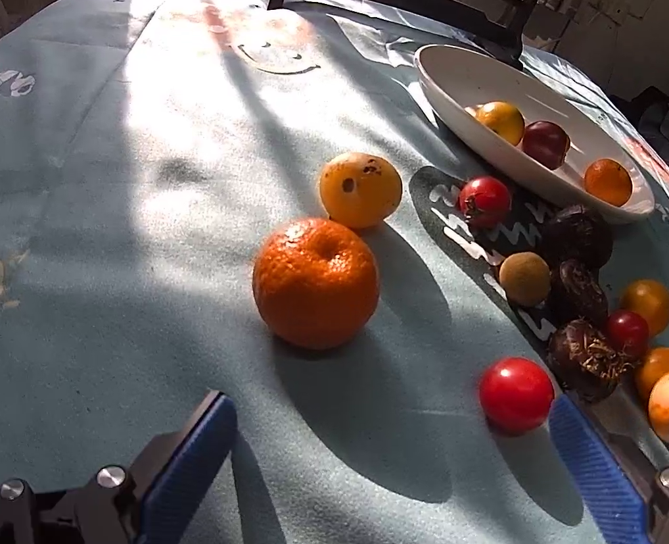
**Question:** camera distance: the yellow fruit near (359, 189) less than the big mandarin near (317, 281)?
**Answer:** no

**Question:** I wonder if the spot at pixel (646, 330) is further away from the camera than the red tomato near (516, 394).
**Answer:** yes

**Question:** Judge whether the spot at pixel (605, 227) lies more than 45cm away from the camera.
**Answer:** no

